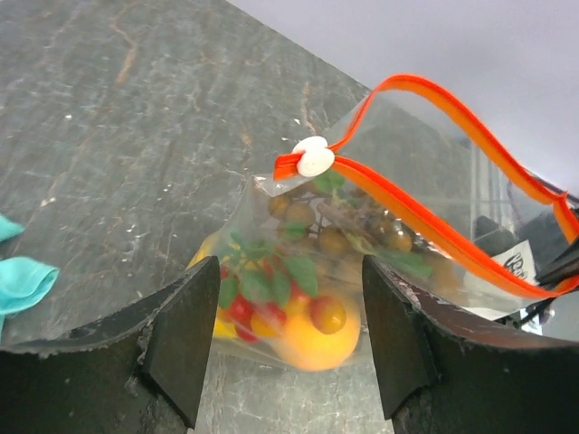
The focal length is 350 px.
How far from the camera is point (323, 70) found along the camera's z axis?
2.024 ft

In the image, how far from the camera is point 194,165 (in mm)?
414

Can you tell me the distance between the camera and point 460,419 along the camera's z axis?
66mm

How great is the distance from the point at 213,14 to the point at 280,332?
0.542m

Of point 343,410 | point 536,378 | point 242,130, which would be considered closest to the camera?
point 536,378

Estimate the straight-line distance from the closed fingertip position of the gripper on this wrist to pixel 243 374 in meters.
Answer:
0.218

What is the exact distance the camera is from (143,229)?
35.2cm

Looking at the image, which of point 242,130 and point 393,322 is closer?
point 393,322

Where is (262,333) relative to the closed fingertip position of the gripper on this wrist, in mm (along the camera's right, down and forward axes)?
(-20, 63, 100)

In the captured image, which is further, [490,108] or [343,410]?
[490,108]

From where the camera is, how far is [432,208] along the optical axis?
54.4 centimetres

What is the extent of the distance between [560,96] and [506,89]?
3.30 inches

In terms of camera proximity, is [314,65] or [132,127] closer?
[132,127]

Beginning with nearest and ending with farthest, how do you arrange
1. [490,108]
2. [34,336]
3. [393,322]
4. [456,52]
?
[393,322] < [34,336] < [456,52] < [490,108]

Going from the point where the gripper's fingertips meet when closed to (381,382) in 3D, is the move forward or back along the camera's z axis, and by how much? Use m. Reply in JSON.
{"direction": "back", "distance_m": 0.034}

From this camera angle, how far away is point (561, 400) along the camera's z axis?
0.043 meters

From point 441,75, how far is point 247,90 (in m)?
0.353

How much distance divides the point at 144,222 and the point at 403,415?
1.057ft

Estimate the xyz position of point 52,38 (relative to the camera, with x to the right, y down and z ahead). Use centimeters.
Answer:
(-29.5, -21.6, 42.4)

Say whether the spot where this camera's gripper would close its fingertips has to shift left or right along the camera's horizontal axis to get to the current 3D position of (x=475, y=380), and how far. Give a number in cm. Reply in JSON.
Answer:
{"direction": "right", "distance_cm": 3.1}

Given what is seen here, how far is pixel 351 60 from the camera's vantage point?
645mm

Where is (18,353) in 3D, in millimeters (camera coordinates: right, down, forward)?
(-32, 16, 40)

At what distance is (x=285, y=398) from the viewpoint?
325mm

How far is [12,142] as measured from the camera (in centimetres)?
34.3

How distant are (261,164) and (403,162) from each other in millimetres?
251

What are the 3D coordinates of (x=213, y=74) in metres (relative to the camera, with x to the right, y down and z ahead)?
(-0.117, -0.203, 0.502)

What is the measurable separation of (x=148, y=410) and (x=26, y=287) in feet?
0.841
